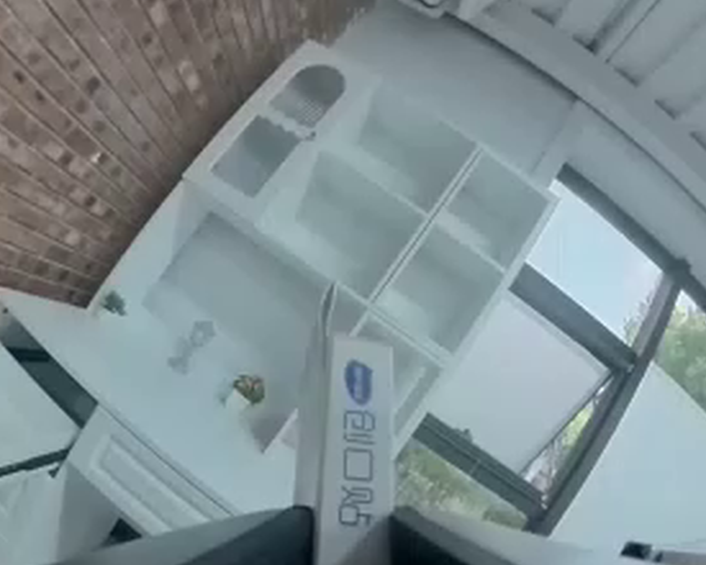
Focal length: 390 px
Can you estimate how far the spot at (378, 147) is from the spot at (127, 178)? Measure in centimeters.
86.4 centimeters
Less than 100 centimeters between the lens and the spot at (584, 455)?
no
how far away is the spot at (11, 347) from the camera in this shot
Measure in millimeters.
783 millimeters
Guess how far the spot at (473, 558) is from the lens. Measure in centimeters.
6.6 centimeters
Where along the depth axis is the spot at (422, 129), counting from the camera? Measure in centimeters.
127.1 centimeters
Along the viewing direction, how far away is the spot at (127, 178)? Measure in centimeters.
106.2 centimeters
